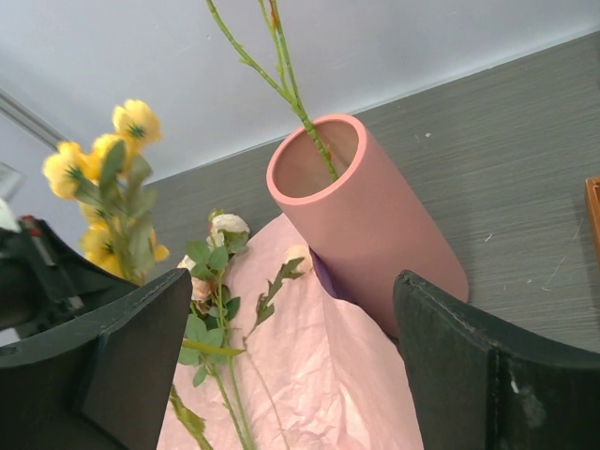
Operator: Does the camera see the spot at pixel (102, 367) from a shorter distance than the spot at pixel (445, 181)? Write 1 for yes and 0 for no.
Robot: 1
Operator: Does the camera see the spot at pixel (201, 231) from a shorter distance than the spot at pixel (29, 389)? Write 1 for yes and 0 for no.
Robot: 0
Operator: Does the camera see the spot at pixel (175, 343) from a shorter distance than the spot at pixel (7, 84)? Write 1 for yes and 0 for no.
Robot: 1
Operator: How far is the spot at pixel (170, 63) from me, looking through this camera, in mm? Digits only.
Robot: 737
